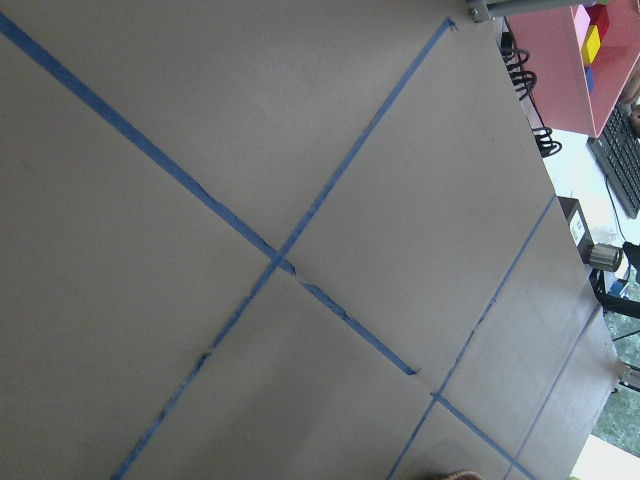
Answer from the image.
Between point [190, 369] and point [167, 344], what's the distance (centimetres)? approximately 3.6cm
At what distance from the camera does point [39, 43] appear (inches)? approximately 11.7in
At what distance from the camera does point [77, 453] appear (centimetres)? approximately 37.0cm
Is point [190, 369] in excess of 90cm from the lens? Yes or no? no
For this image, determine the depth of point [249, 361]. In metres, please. approximately 0.459m
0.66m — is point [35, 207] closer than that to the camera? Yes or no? yes
